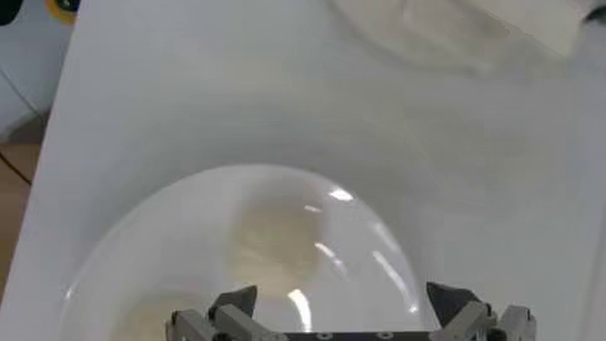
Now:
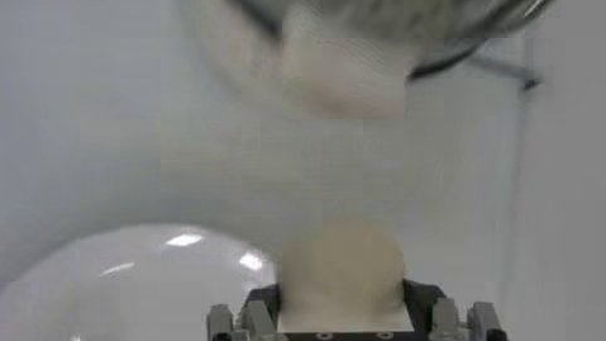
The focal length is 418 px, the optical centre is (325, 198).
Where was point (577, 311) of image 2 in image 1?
out of view
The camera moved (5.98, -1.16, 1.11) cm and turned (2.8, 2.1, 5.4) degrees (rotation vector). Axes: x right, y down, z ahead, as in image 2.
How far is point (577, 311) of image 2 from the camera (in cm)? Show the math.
Match in image 1: out of view, so can't triangulate
Depth ≈ 51.5 cm
